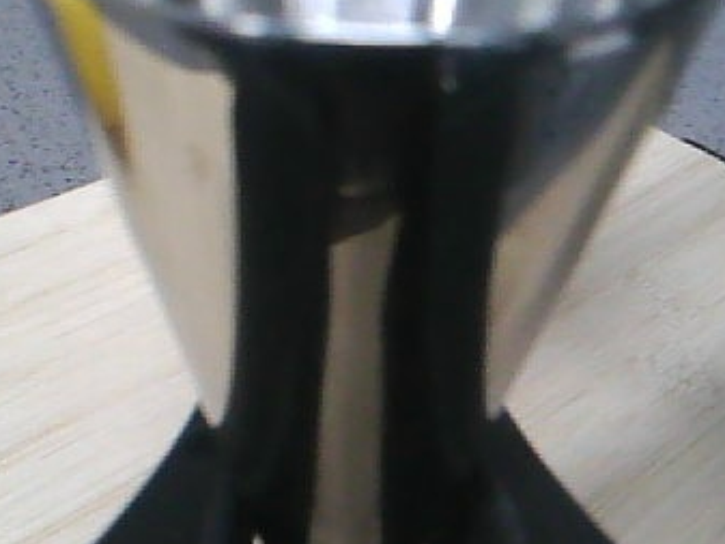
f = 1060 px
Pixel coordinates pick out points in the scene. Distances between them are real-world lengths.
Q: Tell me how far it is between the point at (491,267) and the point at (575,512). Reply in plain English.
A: Close to 1.1 inches.
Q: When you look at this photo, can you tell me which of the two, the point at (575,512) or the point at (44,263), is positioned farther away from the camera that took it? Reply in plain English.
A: The point at (44,263), it's more distant.
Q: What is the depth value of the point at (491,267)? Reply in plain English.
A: 2.6 inches, roughly.
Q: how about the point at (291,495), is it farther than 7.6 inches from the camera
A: No
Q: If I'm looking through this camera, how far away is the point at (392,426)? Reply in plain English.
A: 2.9 inches from the camera.
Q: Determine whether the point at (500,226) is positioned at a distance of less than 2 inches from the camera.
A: No
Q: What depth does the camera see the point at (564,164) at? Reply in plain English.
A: Estimated at 2.5 inches.
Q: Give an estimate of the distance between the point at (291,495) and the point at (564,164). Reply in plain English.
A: I get 1.3 inches.
